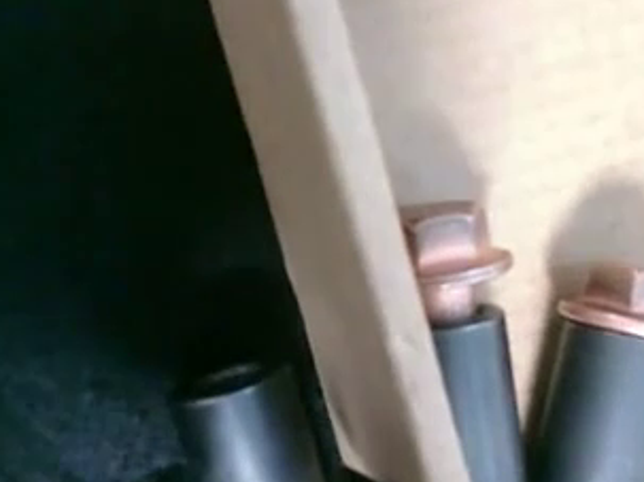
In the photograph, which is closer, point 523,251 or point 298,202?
point 298,202

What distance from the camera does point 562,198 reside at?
0.565 ft

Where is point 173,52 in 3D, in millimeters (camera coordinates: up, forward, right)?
(29, 153, -23)

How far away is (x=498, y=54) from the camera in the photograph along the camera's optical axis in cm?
16.7

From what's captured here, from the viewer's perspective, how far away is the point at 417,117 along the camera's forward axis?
16.4 centimetres

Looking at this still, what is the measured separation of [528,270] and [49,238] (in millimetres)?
83

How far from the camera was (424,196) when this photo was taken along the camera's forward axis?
166 mm

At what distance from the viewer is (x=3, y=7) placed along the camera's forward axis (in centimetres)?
14.6

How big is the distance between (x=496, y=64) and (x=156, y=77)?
0.188 feet

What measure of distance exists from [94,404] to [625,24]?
4.37 inches

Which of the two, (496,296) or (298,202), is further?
(496,296)

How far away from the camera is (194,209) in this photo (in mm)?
155

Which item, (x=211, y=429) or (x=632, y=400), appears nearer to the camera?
(x=211, y=429)

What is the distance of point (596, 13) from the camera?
170 millimetres

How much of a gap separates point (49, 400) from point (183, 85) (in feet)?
0.18

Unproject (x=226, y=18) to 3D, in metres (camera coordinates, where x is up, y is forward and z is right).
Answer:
(0.033, 0.145, -0.014)

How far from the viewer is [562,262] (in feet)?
0.57

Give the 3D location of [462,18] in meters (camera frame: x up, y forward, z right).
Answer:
(0.037, 0.164, 0.023)

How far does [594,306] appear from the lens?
0.17m

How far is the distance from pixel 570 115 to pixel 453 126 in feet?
0.07
